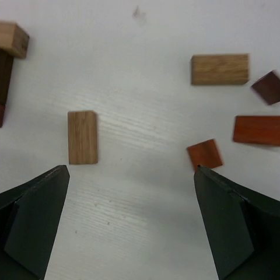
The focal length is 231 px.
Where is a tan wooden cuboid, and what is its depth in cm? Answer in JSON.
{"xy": [83, 138], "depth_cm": 25.3}
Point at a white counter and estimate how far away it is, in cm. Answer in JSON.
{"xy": [137, 52], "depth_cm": 26.8}
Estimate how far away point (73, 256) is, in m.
0.262
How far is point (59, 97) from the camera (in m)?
0.275
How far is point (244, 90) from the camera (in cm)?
25.4
